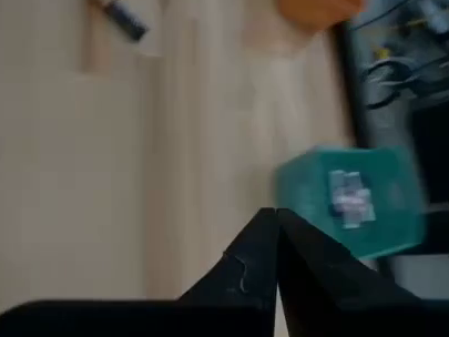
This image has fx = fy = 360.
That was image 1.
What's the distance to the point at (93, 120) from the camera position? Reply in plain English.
The camera depth at the point at (93, 120) is 25.3 centimeters.
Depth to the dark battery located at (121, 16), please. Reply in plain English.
The image puts the dark battery located at (121, 16) at a depth of 27.4 centimeters.
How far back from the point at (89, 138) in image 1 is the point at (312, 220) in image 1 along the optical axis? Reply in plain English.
The depth gap between the point at (89, 138) in image 1 and the farther point at (312, 220) in image 1 is 4.3 centimeters.
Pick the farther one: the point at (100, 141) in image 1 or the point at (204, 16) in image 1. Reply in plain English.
Seen from the camera, of the point at (100, 141) in image 1 and the point at (204, 16) in image 1 the further one is the point at (204, 16) in image 1.
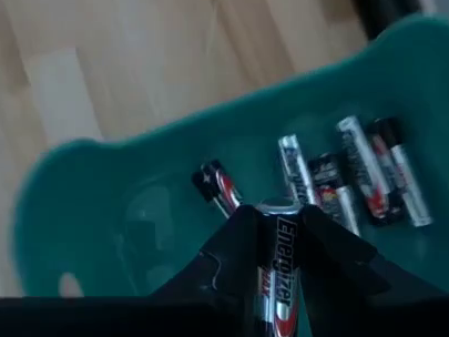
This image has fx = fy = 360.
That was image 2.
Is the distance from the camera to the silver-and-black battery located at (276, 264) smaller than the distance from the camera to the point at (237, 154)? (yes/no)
Yes.
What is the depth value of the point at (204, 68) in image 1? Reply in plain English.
Seen from the camera, the point at (204, 68) in image 1 lies at a depth of 32.1 centimeters.
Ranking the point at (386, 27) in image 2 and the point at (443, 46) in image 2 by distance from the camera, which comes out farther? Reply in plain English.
Looking at the point at (386, 27) in image 2 and the point at (443, 46) in image 2, the one further back is the point at (386, 27) in image 2.
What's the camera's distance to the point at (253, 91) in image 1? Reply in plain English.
From where the picture was taken, the point at (253, 91) in image 1 is about 35.1 centimeters away.
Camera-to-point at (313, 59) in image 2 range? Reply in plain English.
Seen from the camera, the point at (313, 59) in image 2 lies at a depth of 16.9 centimeters.
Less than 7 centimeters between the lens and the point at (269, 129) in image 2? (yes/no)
No.
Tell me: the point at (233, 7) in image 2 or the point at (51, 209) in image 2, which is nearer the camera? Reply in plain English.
In the depth comparison of the point at (233, 7) in image 2 and the point at (51, 209) in image 2, the closer one is the point at (51, 209) in image 2.
